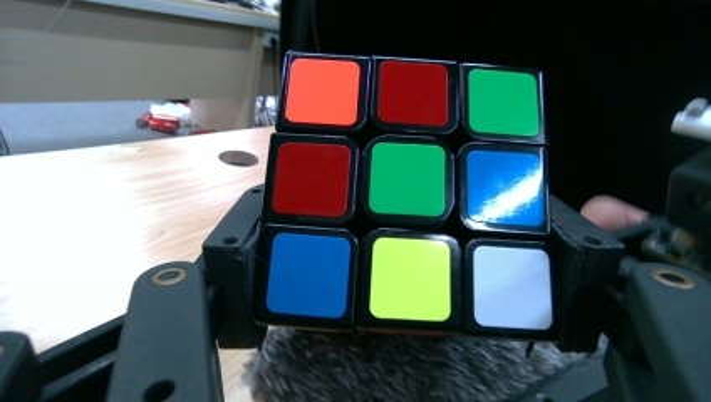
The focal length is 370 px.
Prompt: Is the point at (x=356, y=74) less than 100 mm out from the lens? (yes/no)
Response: Yes

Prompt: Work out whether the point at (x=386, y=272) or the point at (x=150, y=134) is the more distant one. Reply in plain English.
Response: The point at (x=150, y=134) is the farther one.

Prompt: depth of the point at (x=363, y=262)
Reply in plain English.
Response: About 78 mm.

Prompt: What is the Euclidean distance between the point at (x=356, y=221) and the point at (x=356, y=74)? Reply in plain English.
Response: Around 35 mm.

